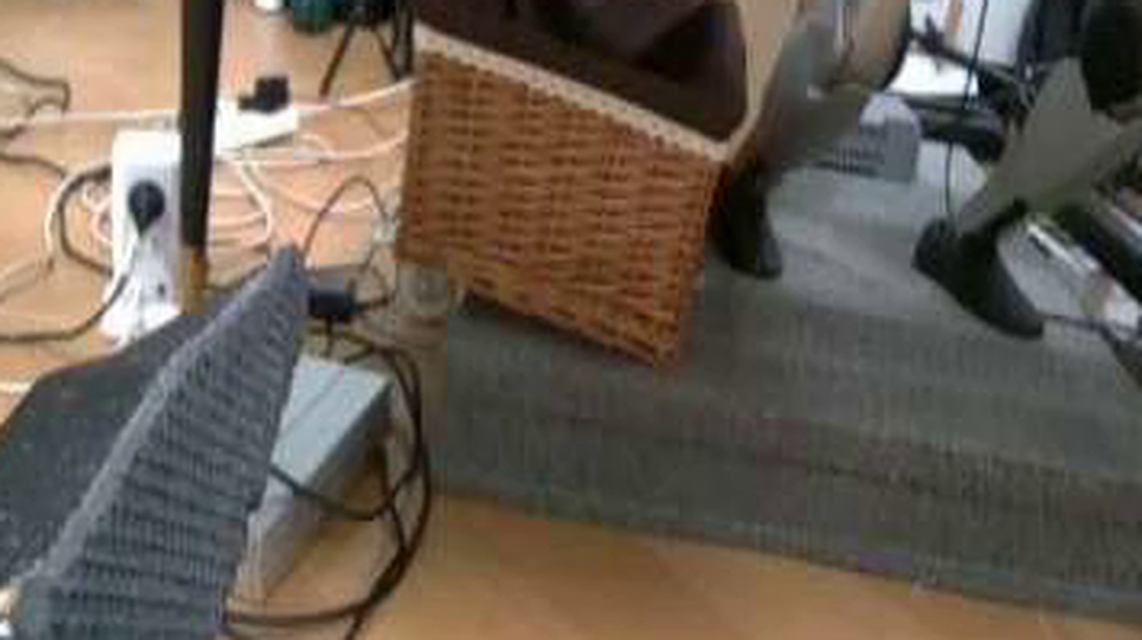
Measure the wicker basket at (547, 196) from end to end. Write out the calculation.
Real span ≈ 29.1 cm
Endpoints: (409, 143), (700, 255)
Span in pixels = √((700 − 409)² + (255 − 143)²) = 312 px
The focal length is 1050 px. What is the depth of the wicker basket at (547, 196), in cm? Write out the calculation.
Distance from the camera = focal length × real span ÷ span in pixels = 1050 × 29.1 ÷ 312 = 97.9 cm
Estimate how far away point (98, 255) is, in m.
1.303
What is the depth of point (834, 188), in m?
1.601
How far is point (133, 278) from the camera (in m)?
1.147
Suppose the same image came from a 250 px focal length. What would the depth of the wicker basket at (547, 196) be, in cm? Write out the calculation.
Distance from the camera = focal length × real span ÷ span in pixels = 250 × 29.1 ÷ 312 = 23.3 cm
